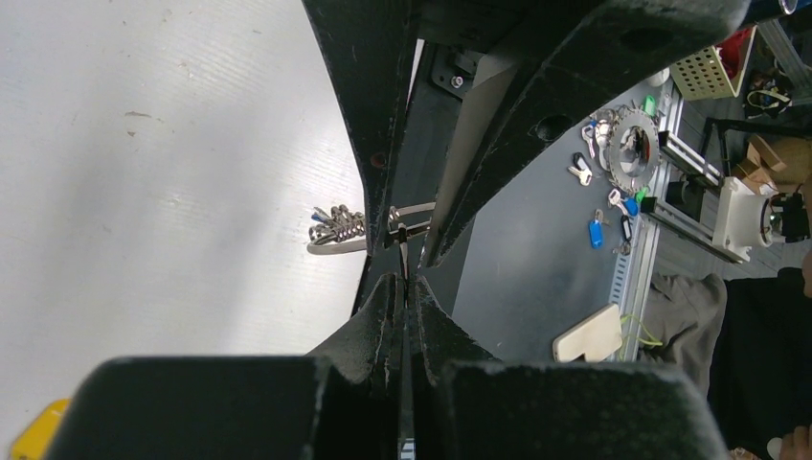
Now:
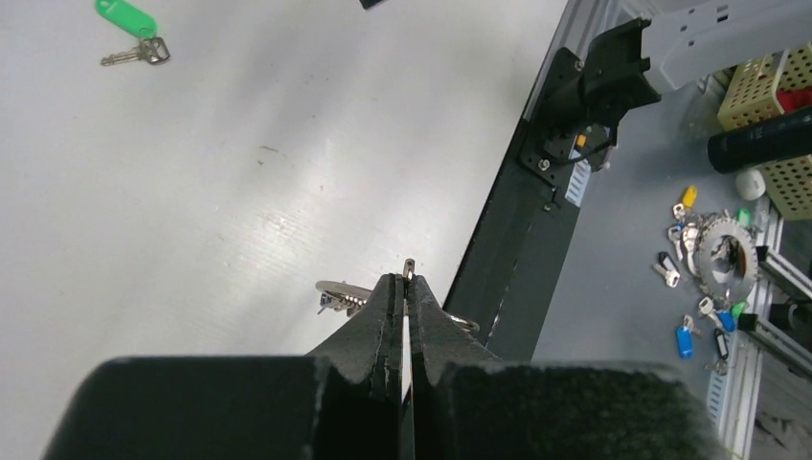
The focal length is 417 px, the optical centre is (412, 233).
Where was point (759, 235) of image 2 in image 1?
[662, 119]
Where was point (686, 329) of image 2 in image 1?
[597, 221]
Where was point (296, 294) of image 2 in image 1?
[211, 271]
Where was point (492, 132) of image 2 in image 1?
hidden
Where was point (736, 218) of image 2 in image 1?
[643, 108]
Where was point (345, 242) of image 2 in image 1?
[254, 206]
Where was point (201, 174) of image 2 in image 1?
[59, 161]
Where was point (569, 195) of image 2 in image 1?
hidden
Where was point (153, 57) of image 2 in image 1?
out of view
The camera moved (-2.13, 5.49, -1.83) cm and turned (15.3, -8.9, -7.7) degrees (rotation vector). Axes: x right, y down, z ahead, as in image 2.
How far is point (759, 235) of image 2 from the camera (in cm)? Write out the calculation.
Match in image 1: (662, 119)
Lens distortion: small
Without the rotation = (662, 119) rotated by (-15.3, 8.9, 7.7) degrees = (758, 268)
Disparity in y = 268 - 235 = 33 px
Pixels from centre = 268 - 233 = 35 px
Depth = (focal length * move down - pixels from centre * move ahead) / disparity = (417 * 5.49 - 35 * (-1.83)) / 33 = (2289.33 - (-64.05)) / 33 = 2353.38 / 33 = 71.3 cm
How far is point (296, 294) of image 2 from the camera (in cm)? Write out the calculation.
Match in image 1: (211, 271)
Lens distortion: small
Without the rotation = (211, 271) rotated by (-15.3, 8.9, 7.7) degrees = (267, 359)
Disparity in y = 359 - 294 = 65 px
Pixels from centre = 359 - 233 = 126 px
Depth = (focal length * move down - pixels from centre * move ahead) / disparity = (417 * 5.49 - 126 * (-1.83)) / 65 = (2289.33 - (-230.58)) / 65 = 2519.91 / 65 = 38.8 cm
